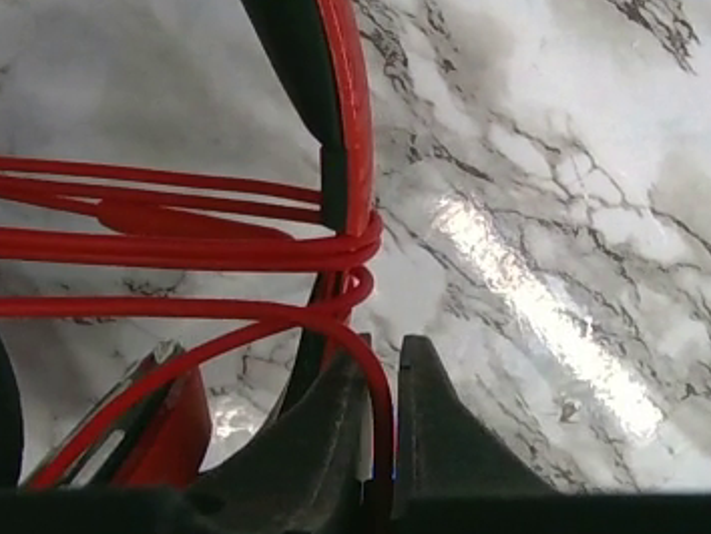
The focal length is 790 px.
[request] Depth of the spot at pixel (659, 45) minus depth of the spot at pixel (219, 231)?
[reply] Around 6.9cm, I think.
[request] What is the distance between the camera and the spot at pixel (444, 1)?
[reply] Maybe 23.6cm.
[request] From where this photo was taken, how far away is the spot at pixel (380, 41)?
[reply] Approximately 23.6cm.
